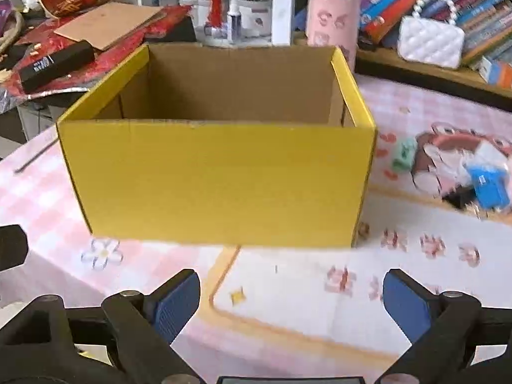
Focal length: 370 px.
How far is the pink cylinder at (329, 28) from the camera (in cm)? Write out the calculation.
Actual span ≈ 8.8 cm
Endpoints: (305, 26), (358, 31)
Span in pixels = sqrt((358 - 305)^2 + (31 - 26)^2) = 53 px
Distance from the camera = focal length * actual span / span in pixels = 370 * 8.8 / 53 = 61.4 cm
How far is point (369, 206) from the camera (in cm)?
37.8
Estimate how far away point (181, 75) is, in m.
0.440
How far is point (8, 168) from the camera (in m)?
0.392
